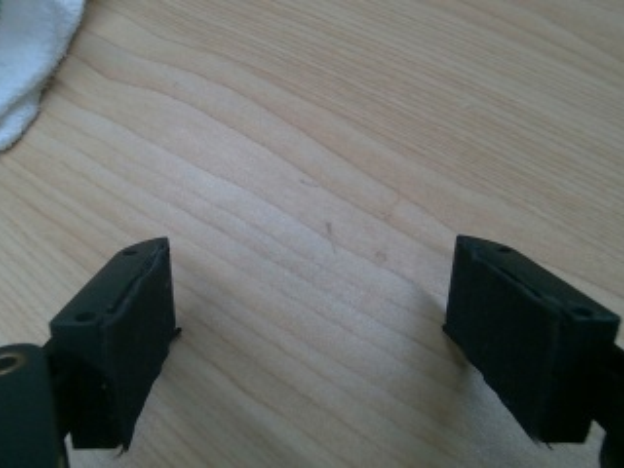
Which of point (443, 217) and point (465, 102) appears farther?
point (465, 102)

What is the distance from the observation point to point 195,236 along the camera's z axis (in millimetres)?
115

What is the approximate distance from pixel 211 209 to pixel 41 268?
0.156 ft

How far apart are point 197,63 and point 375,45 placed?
0.217 ft

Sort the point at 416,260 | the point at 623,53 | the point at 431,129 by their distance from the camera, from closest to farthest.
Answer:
the point at 416,260
the point at 431,129
the point at 623,53

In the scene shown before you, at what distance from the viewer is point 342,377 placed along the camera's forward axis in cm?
10.0

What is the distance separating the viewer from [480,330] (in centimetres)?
8.1

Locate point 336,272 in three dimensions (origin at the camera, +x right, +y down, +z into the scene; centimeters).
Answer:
(0.6, 1.0, 11.3)

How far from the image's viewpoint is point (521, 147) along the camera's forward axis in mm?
140

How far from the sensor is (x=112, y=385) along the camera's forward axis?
5.8 cm

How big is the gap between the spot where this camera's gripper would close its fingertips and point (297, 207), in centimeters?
1.7

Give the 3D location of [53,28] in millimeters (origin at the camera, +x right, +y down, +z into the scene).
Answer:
(-90, -72, 140)

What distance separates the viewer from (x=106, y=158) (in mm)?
125

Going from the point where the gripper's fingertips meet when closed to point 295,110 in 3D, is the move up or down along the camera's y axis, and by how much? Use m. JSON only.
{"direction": "up", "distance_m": 0.048}

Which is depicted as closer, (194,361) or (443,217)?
(194,361)

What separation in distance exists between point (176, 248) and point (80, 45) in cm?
9.7

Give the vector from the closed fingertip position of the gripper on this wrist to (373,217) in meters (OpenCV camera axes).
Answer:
(0.018, -0.011, 0.010)

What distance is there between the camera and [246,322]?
104mm

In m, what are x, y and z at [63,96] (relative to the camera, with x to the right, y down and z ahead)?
(-0.084, -0.047, 0.137)

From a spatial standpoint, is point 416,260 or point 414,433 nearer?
point 414,433

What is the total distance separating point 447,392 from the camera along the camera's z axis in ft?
0.330

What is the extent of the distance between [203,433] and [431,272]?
0.069 meters

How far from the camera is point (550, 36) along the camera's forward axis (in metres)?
0.170

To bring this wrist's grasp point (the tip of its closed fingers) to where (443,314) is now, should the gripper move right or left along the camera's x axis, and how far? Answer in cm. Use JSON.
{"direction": "right", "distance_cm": 3.4}

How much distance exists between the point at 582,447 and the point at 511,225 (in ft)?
0.197

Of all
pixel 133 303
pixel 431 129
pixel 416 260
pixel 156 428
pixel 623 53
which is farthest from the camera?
pixel 623 53

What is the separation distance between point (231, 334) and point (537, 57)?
0.149 m
